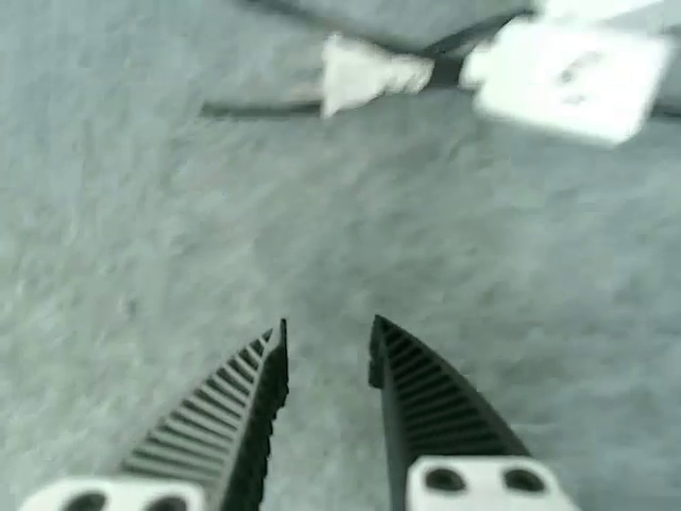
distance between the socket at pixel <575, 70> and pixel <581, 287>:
2.7 inches
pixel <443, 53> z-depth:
6.9 inches
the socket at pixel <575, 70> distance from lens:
5.9 inches
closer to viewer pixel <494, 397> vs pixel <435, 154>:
pixel <494, 397>
